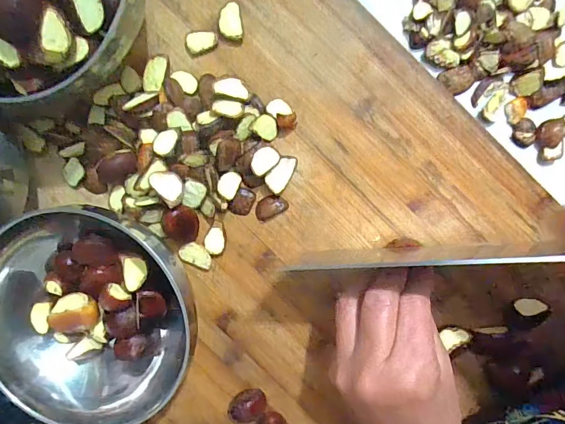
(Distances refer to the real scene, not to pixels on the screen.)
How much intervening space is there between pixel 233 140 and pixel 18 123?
15.6 centimetres

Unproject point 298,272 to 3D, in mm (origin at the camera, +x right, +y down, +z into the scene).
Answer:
(12, 46, 302)

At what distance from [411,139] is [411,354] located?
0.476 feet

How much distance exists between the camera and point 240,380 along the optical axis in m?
0.323

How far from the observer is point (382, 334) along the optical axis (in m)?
0.224

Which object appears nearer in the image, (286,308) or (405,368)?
(405,368)

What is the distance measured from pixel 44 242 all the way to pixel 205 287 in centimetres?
12.0

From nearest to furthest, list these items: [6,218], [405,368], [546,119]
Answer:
[405,368], [6,218], [546,119]

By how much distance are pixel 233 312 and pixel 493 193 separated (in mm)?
211

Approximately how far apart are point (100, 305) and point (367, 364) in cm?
18.9

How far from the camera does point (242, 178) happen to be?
291 mm

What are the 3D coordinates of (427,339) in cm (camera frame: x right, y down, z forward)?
(8.1, 7.2, 22.2)

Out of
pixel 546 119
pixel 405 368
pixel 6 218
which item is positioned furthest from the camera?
pixel 546 119

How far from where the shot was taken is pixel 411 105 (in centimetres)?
27.7

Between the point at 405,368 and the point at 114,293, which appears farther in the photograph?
the point at 114,293

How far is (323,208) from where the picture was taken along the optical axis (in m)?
0.292

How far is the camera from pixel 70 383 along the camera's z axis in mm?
267

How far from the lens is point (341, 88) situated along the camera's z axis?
279mm

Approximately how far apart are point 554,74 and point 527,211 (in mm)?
96

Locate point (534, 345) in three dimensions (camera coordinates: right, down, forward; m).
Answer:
(0.177, 0.094, 0.279)

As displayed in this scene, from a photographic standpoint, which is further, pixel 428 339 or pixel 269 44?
pixel 269 44

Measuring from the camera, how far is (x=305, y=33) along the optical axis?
0.277 m

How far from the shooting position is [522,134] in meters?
0.285
